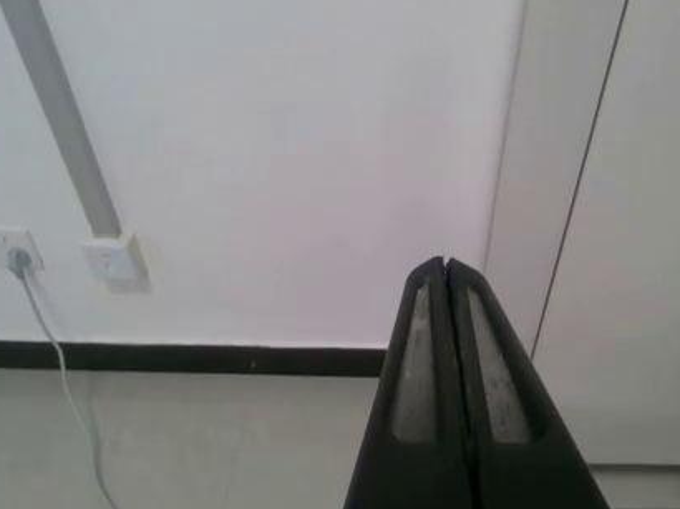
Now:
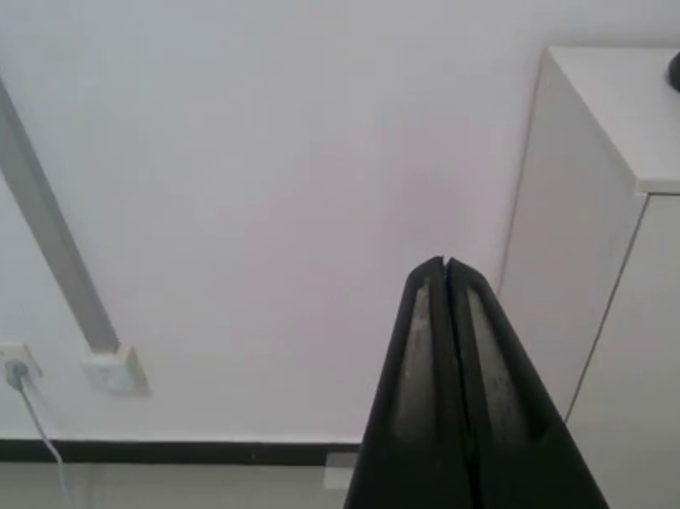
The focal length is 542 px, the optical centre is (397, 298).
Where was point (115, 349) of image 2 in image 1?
[117, 233]
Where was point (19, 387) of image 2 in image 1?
[21, 276]
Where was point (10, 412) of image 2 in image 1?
[13, 310]
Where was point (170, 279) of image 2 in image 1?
[173, 151]
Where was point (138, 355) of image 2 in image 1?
[140, 244]
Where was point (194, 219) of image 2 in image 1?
[199, 81]
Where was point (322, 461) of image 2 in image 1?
[322, 370]
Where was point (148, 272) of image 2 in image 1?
[152, 143]
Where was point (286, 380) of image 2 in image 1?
[287, 273]
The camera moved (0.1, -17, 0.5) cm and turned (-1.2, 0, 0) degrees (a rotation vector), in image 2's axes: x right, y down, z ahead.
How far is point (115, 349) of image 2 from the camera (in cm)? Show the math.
In image 1: (117, 233)
Lens distortion: small
Without the rotation = (117, 233) rotated by (1.2, 0, 0) degrees = (116, 221)
Parallax in y = 221 - 349 = -128 px
Pixels from centre = 221 - 298 = -77 px
Depth = (focal length * move down - pixels from centre * move ahead) / parallax = (542 * (-17) - (-77) * 0.5) / (-128) = (-9214 - (-38.5)) / (-128) = -9175.5 / (-128) = 71.7 cm
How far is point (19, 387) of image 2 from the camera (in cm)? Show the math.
In image 1: (21, 276)
Lens distortion: small
Without the rotation = (21, 276) rotated by (1.2, 0, 0) degrees = (21, 265)
Parallax in y = 265 - 387 = -122 px
Pixels from centre = 265 - 298 = -33 px
Depth = (focal length * move down - pixels from centre * move ahead) / parallax = (542 * (-17) - (-33) * 0.5) / (-122) = (-9214 - (-16.5)) / (-122) = -9197.5 / (-122) = 75.4 cm
